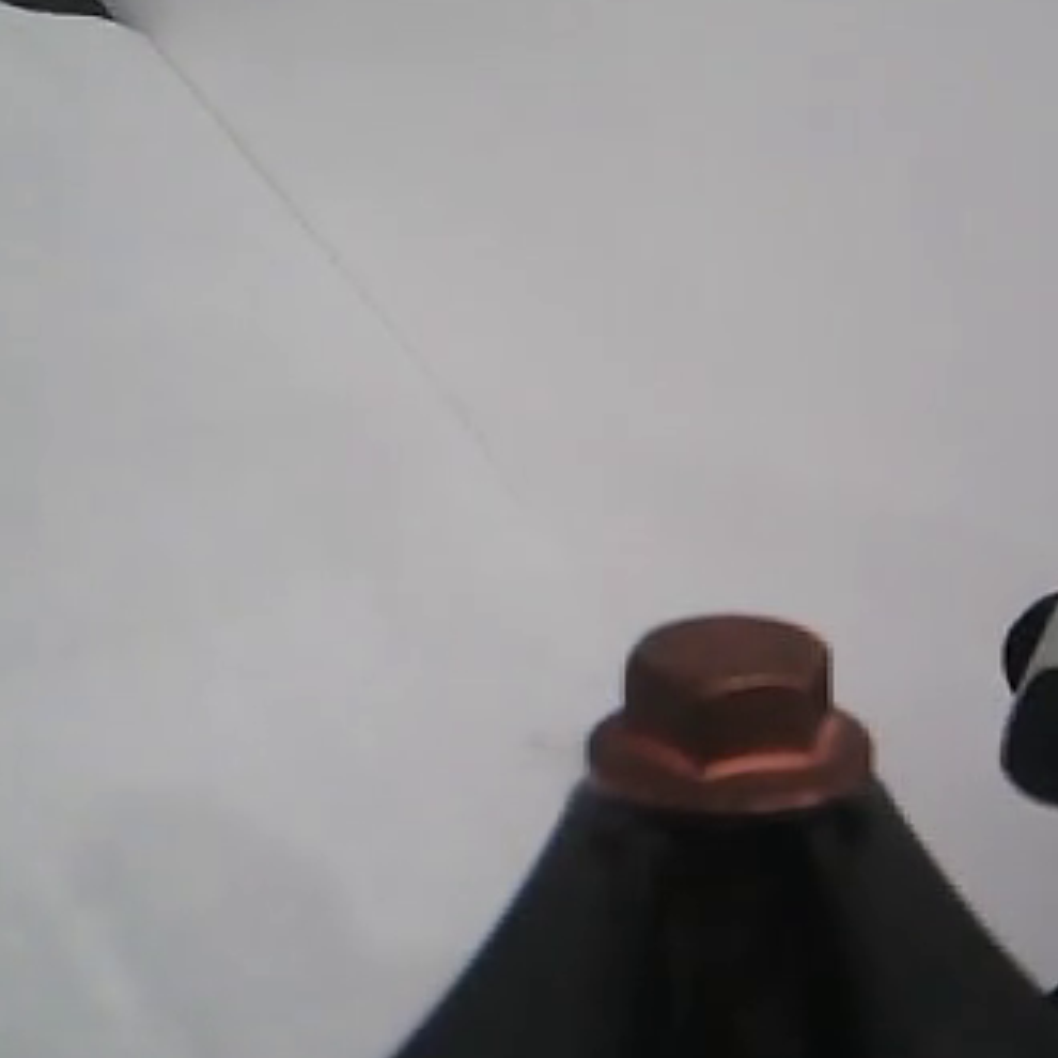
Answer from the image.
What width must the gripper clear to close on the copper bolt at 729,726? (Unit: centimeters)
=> 1.6cm
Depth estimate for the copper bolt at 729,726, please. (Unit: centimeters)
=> 10.5cm
